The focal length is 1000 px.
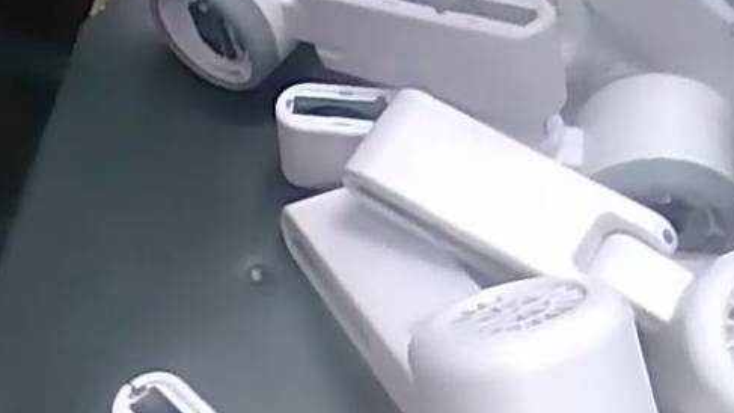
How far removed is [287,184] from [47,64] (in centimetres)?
55.1

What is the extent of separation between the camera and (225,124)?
1.306 ft

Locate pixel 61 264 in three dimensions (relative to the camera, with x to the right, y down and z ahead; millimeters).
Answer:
(-115, 22, 372)

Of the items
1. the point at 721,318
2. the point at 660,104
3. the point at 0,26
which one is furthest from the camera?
the point at 0,26

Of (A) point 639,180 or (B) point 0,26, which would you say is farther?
(B) point 0,26

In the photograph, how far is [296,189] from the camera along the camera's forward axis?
37.9 cm

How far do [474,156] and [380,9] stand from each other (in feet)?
0.197

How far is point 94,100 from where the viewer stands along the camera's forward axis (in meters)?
0.391

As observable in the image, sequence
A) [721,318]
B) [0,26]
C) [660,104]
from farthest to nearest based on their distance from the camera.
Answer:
[0,26] → [660,104] → [721,318]

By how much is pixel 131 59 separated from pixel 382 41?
4.33 inches

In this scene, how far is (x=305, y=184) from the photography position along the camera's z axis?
376mm

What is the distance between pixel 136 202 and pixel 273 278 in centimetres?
6.5

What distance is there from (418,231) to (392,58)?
0.069 meters

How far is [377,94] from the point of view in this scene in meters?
0.361

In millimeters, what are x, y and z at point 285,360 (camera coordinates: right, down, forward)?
(-29, 54, 354)

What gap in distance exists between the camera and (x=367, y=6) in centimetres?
34.5

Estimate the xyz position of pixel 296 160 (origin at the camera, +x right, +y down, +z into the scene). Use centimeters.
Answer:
(-2.6, -1.7, 37.1)

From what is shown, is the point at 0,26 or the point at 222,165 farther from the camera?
the point at 0,26

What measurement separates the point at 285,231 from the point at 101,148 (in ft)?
0.275

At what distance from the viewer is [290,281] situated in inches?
14.48

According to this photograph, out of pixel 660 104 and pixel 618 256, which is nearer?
pixel 618 256

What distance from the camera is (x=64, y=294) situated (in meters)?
0.371

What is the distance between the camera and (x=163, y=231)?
1.255ft
